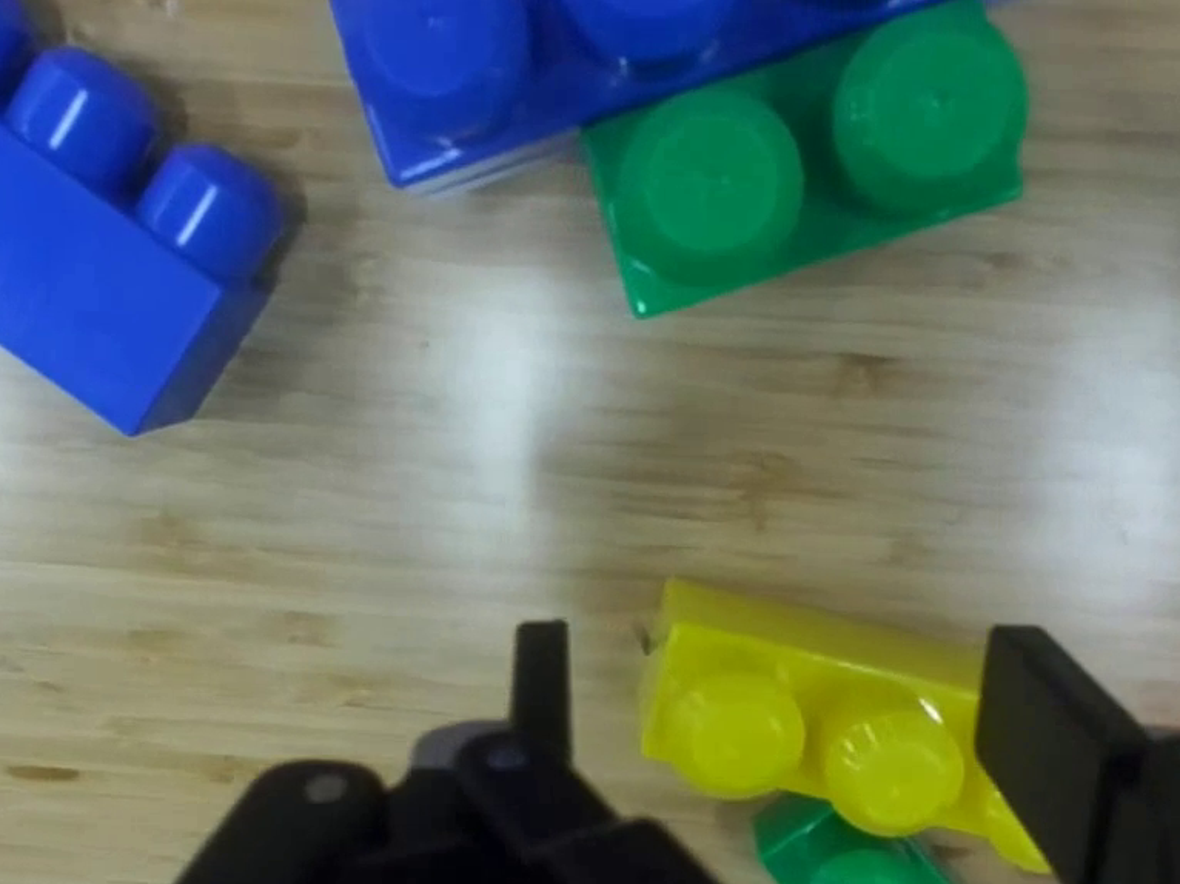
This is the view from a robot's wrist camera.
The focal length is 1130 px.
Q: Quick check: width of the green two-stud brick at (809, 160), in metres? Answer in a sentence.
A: The width of the green two-stud brick at (809, 160) is 0.029 metres.
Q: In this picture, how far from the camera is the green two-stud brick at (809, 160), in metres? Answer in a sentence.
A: From the lens, the green two-stud brick at (809, 160) is about 0.164 metres away.
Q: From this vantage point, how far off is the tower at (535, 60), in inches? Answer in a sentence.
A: The range from the camera to the tower at (535, 60) is 6.5 inches.
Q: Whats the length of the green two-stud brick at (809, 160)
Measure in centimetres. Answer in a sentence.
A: The maximum extent of the green two-stud brick at (809, 160) is roughly 5.8 centimetres.
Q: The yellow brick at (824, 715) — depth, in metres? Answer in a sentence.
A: The depth of the yellow brick at (824, 715) is 0.222 metres.
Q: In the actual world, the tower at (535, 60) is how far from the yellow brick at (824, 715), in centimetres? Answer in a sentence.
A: From the tower at (535, 60) to the yellow brick at (824, 715) it is 13.0 centimetres.
